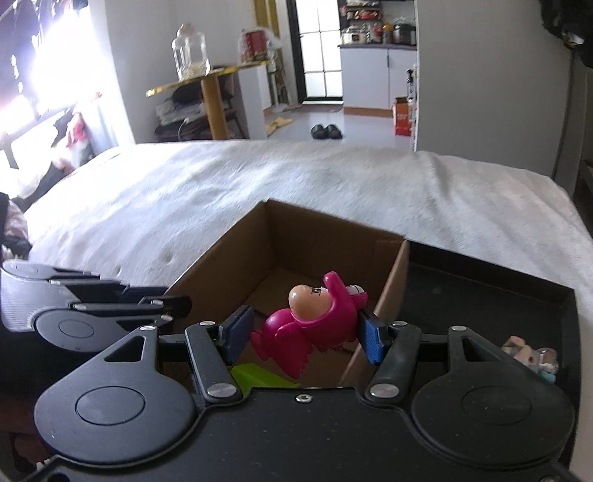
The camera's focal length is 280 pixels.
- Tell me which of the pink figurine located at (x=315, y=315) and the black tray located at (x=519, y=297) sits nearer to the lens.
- The pink figurine.
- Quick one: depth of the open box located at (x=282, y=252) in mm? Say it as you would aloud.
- Two hundred ninety-two millimetres.
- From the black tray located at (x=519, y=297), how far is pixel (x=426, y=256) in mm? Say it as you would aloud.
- One hundred twenty-nine millimetres.
